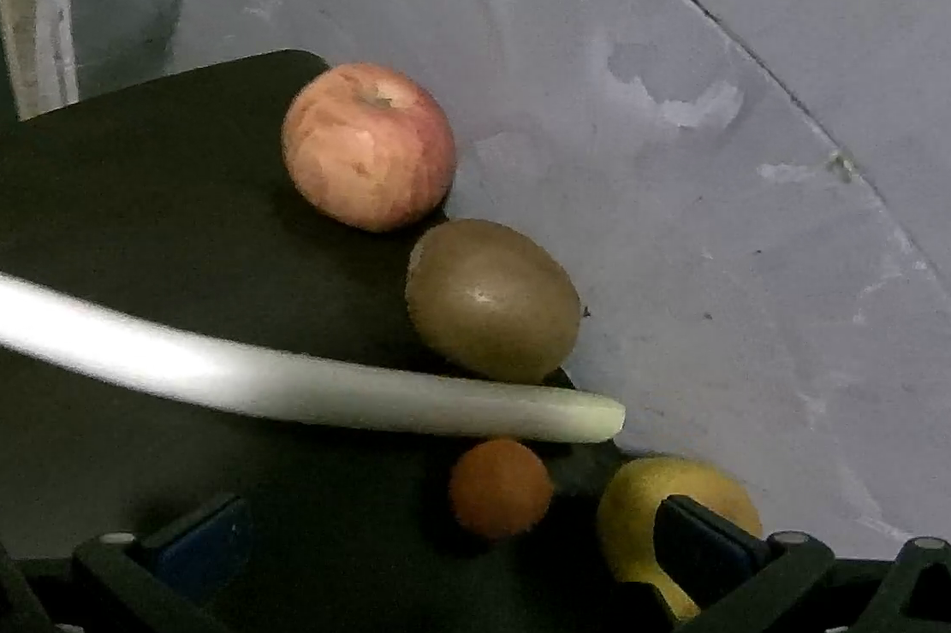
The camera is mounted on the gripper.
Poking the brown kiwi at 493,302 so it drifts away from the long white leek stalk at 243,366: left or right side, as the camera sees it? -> left
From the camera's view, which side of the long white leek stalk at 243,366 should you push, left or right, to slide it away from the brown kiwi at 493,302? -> right
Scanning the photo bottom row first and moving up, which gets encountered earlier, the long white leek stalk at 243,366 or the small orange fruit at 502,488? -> the small orange fruit
